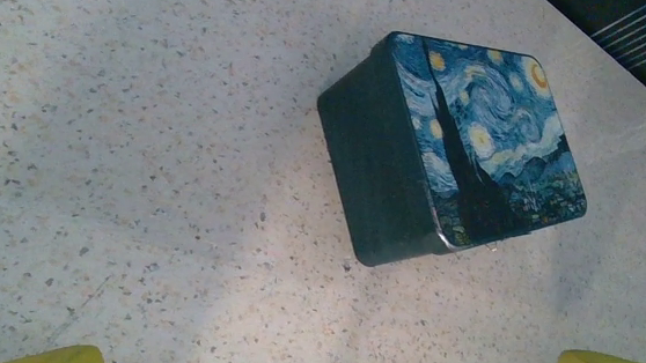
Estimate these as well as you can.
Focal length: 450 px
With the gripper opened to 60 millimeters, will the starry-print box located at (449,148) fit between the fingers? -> No
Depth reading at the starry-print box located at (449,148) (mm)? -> Approximately 255 millimeters.
